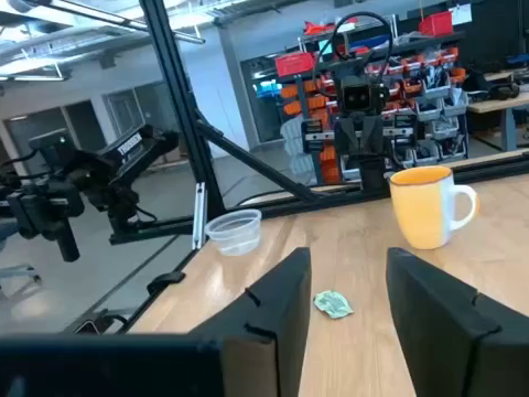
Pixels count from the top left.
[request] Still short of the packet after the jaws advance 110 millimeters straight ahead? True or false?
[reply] true
